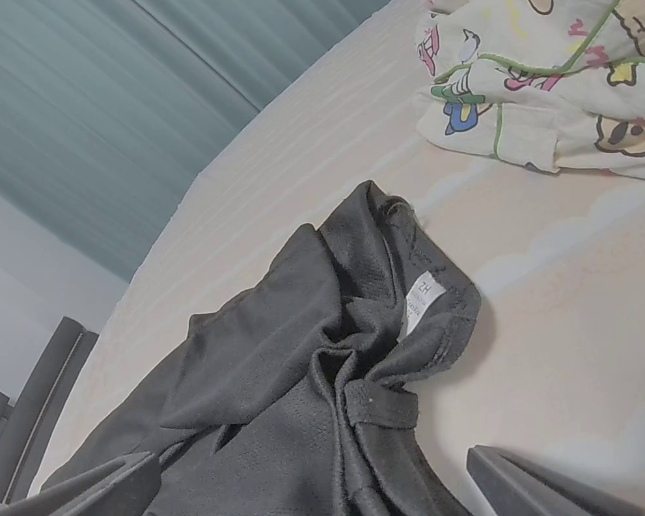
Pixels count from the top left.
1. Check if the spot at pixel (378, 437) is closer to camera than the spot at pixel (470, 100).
Yes.
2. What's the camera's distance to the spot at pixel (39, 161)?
164.7cm.
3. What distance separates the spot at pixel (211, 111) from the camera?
155.3cm.
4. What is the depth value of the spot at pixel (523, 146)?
14.7cm.
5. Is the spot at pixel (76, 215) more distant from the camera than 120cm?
Yes.
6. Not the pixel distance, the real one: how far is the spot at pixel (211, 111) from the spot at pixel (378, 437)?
173.9cm.
